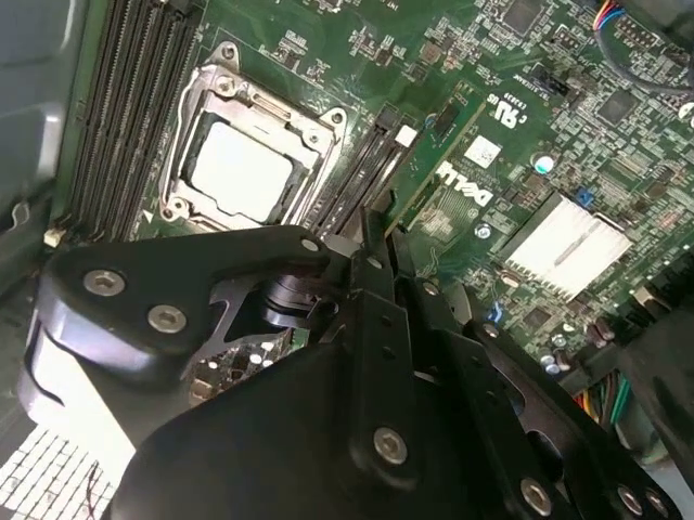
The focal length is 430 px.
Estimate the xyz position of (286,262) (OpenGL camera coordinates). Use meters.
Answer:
(-0.015, -0.001, -0.109)

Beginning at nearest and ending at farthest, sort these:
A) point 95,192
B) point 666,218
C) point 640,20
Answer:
point 640,20 → point 666,218 → point 95,192

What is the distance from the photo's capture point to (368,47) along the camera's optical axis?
18.3 centimetres

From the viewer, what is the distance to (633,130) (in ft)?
0.618

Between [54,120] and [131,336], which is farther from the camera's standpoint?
[54,120]

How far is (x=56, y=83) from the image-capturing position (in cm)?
19.7

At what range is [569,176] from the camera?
0.663ft

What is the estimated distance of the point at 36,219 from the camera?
23.9cm

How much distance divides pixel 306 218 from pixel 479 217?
89 millimetres

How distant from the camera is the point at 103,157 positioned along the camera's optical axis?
219 millimetres

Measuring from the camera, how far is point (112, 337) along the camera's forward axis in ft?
0.222

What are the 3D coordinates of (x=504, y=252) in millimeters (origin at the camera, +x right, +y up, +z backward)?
(83, 2, -223)

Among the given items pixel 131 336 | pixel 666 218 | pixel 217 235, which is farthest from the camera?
pixel 666 218

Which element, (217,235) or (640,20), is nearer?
(217,235)

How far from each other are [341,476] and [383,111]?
165mm

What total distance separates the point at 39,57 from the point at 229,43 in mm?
79

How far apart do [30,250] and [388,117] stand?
8.63 inches

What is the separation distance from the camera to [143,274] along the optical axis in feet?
0.264

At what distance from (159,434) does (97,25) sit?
0.200 meters

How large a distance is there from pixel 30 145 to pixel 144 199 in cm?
5.6

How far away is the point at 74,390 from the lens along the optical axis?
72 mm

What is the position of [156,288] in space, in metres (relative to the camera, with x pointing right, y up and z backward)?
(-0.035, -0.006, -0.079)

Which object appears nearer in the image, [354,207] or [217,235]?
[217,235]
